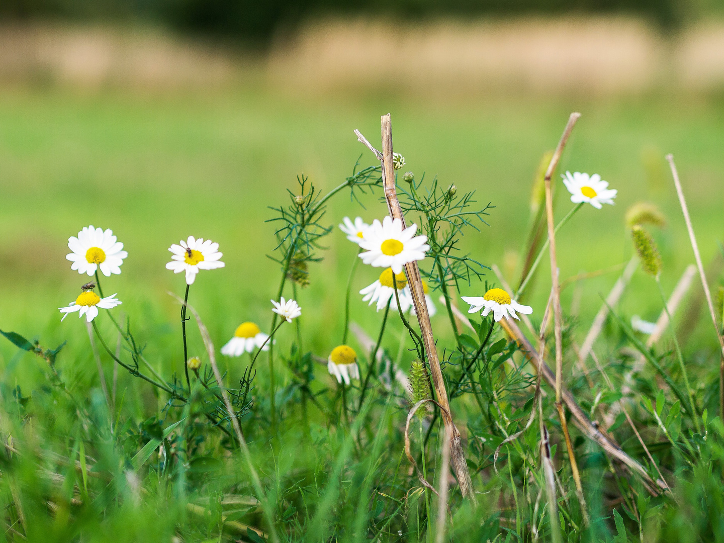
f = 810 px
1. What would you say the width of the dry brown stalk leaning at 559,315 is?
4 millimetres
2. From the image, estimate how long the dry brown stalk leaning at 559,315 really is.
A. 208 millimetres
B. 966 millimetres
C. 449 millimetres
A. 208 millimetres
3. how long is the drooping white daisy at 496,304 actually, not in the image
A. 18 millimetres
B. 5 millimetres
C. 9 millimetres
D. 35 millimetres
D. 35 millimetres
